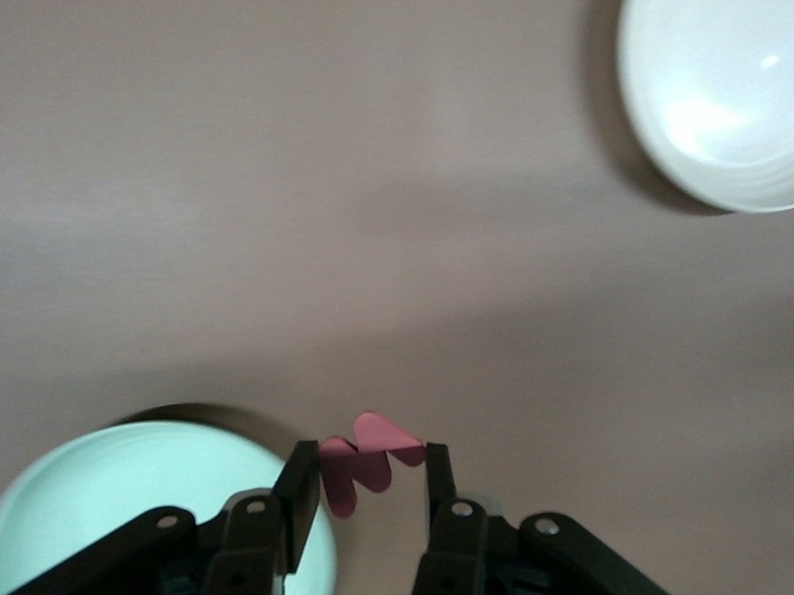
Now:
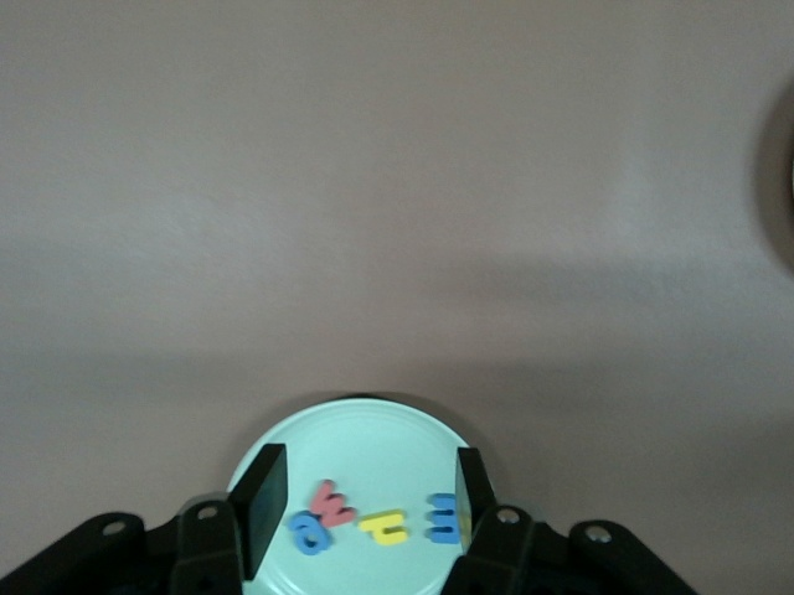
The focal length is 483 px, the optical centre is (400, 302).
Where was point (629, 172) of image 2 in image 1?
[428, 92]
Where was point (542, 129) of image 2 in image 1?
[306, 49]
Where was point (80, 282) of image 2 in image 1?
out of view
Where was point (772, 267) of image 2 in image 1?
[616, 187]
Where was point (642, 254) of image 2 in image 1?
[459, 193]
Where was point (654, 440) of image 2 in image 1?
[507, 407]
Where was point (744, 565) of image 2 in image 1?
[622, 518]
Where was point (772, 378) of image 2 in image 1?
[631, 316]
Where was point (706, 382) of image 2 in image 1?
[558, 332]
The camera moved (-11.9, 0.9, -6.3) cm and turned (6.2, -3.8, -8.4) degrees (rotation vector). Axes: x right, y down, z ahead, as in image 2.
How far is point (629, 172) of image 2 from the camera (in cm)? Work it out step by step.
Same point in image 1: (428, 92)
Lens distortion: small
Corrected for the turn = (428, 92) rotated by (-6.2, 3.8, 8.4) degrees = (484, 158)
Disparity in x = 484 - 629 = -145 px
Pixels from centre = 484 - 400 = 84 px
Depth = (focal length * move right - pixels from centre * move ahead) / disparity = (483 * (-11.9) - 84 * (-6.3)) / (-145) = (-5747.7 - (-529.2)) / (-145) = -5218.5 / (-145) = 36.0 cm
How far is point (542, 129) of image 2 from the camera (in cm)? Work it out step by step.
Same point in image 1: (306, 49)
Lens distortion: small
Corrected for the turn = (306, 49) rotated by (-6.2, 3.8, 8.4) degrees = (375, 106)
Disparity in x = 375 - 542 = -167 px
Pixels from centre = 375 - 400 = -25 px
Depth = (focal length * move right - pixels from centre * move ahead) / disparity = (483 * (-11.9) - (-25) * (-6.3)) / (-167) = (-5747.7 - 157.5) / (-167) = -5905.2 / (-167) = 35.4 cm
